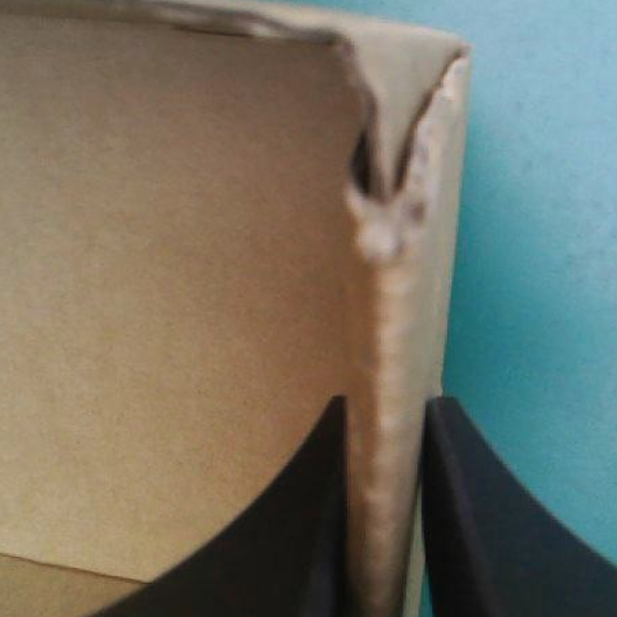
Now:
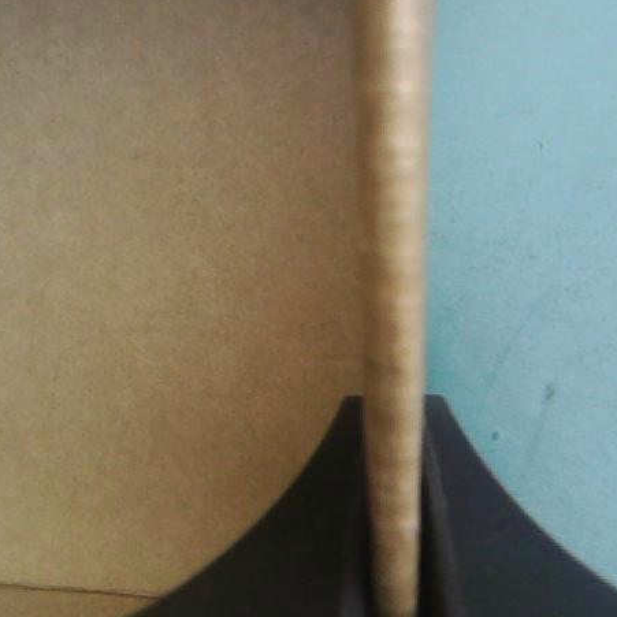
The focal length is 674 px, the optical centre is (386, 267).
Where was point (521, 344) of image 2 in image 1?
out of view
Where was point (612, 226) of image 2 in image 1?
out of view
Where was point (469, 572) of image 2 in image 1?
on the gripper
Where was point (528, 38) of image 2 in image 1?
out of view
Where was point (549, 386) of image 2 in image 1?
out of view
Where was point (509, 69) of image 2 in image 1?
out of view
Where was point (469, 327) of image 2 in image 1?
[574, 375]
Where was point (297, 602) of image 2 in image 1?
on the gripper
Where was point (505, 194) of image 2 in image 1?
out of view
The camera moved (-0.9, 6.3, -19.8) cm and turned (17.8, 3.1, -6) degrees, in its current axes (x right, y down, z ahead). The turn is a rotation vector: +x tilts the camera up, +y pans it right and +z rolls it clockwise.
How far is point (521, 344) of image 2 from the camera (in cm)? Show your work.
Same point in image 1: out of view, so can't triangulate
Depth ≈ 37.7 cm
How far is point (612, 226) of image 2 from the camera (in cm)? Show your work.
Same point in image 1: out of view, so can't triangulate
Depth ≈ 38.8 cm
